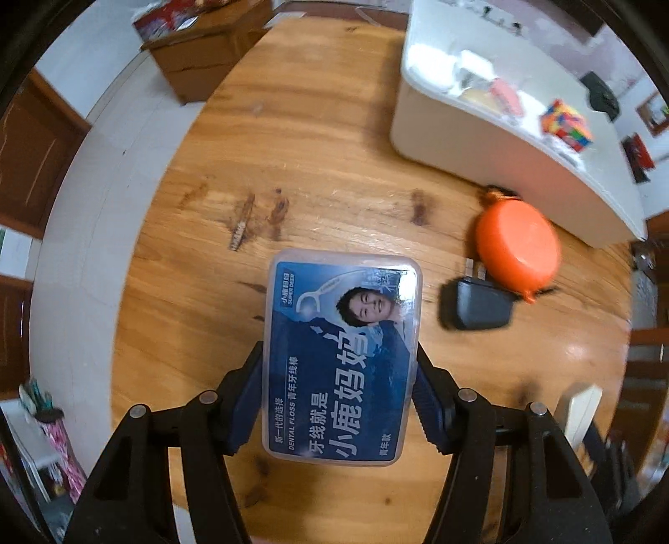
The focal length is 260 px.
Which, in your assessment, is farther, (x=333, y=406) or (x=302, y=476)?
(x=302, y=476)

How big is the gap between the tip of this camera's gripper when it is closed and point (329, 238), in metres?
0.07

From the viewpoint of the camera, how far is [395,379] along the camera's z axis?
0.08m

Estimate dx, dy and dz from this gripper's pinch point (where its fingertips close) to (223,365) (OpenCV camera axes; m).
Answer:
(-0.071, 0.020, 0.016)

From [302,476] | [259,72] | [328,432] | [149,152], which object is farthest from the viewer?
[149,152]

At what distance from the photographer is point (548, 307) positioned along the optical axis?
0.16 m

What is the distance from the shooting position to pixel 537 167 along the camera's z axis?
0.12 metres

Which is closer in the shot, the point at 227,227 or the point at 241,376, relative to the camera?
the point at 241,376

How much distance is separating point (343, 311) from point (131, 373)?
180 millimetres

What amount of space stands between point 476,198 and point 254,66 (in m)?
0.24

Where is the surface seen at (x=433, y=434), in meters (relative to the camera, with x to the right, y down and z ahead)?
(0.032, 0.050, 0.068)

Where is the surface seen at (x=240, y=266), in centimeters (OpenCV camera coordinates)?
(-6.1, -0.8, 15.6)

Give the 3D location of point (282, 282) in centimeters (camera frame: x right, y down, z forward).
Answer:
(-1.8, 0.1, 8.7)

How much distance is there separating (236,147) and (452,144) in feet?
0.51

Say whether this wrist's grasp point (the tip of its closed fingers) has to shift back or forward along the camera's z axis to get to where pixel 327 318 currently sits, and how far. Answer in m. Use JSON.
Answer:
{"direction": "back", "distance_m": 0.046}

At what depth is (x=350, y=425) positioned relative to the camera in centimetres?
8.2

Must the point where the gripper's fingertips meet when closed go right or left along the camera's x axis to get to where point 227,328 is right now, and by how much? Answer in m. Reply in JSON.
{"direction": "left", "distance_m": 0.068}

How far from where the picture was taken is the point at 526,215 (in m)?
0.14

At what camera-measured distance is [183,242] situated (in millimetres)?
157

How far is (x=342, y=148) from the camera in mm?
171

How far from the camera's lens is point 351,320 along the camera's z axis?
0.08 metres

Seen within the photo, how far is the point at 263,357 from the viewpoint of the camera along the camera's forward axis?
8.9 cm

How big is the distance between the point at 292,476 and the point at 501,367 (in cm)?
16.6

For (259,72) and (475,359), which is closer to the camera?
(475,359)

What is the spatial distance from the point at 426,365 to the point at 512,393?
130 mm

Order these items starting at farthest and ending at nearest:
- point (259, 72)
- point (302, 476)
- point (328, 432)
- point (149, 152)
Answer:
point (149, 152) → point (259, 72) → point (302, 476) → point (328, 432)

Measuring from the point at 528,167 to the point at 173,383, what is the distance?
0.29 meters
